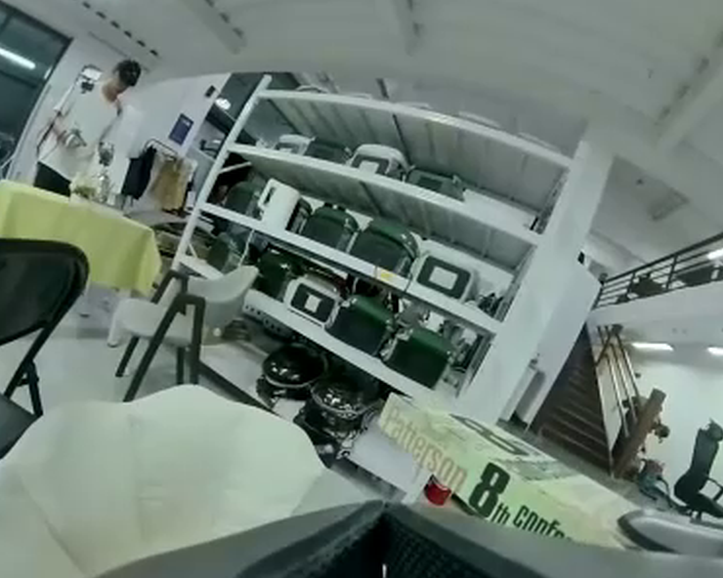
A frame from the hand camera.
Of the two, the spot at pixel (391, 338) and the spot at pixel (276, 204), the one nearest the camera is the spot at pixel (391, 338).
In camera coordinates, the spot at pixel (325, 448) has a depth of 3.6 ft.
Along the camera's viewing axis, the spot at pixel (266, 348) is 7.2 ft out.
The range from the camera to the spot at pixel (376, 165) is 5.5 ft.
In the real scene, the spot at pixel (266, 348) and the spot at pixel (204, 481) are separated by 5.7 ft, point to point.
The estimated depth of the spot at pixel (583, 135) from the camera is 5.4 ft.
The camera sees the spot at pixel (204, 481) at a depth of 1.6 ft.
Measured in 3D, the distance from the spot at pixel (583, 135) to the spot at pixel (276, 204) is 6.6 ft.
